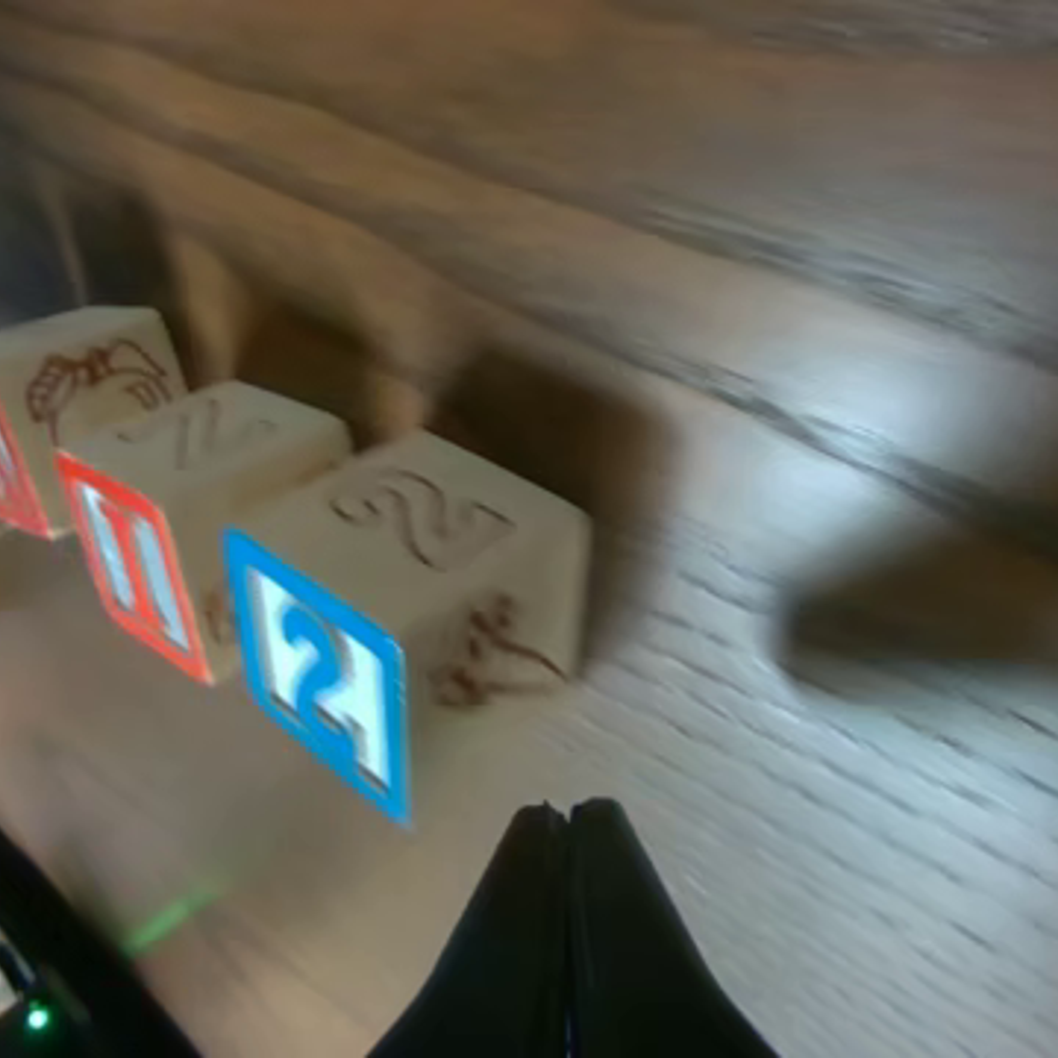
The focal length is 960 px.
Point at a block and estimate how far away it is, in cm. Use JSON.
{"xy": [174, 471], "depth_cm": 12.1}
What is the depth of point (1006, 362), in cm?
7.2
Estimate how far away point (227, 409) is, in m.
0.135
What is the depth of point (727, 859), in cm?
11.9
